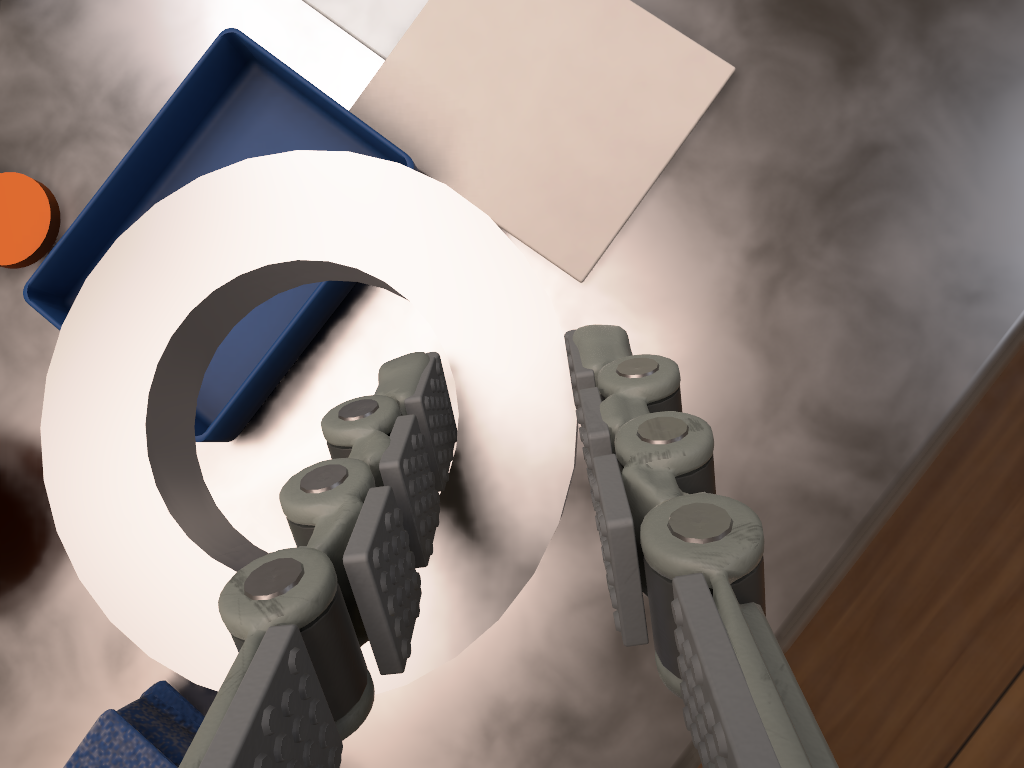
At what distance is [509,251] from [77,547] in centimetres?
12.4

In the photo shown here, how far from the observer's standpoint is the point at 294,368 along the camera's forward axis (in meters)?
0.402

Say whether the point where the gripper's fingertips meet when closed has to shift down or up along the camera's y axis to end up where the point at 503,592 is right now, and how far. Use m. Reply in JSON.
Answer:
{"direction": "down", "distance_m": 0.038}

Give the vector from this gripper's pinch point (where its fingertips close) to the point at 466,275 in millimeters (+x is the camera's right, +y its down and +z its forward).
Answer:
(-10, -34, 22)

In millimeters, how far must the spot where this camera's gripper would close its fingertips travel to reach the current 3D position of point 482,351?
26

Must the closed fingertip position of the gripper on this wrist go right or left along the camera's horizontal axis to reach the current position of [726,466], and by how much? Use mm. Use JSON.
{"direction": "right", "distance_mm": 110}

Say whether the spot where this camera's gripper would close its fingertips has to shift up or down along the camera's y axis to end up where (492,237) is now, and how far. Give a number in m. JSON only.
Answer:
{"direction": "up", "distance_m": 0.042}

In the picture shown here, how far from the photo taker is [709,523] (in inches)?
3.56

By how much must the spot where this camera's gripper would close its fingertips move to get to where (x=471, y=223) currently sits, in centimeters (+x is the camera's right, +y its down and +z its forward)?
(-0.9, -4.6, 2.3)

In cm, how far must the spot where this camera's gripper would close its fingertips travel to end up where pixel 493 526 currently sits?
2.9

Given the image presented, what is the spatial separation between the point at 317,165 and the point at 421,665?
4.69 inches

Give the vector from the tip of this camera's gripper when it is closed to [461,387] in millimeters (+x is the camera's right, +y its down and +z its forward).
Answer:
(-11, -8, 20)

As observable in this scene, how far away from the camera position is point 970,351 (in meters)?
0.368

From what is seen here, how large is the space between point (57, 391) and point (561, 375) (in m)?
0.122

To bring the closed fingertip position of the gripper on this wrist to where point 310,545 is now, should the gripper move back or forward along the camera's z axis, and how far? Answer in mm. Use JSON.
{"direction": "back", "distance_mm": 44}

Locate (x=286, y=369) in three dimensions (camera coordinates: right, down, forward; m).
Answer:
(-0.121, -0.008, 0.395)

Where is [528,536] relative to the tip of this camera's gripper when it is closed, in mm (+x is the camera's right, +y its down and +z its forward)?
(5, 26, 15)

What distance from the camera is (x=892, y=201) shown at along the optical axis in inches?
14.87

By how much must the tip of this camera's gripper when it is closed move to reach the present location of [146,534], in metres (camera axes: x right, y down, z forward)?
(-0.085, 0.027, 0.025)

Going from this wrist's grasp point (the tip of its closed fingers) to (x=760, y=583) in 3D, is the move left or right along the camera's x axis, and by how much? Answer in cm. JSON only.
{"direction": "right", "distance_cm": 3.1}
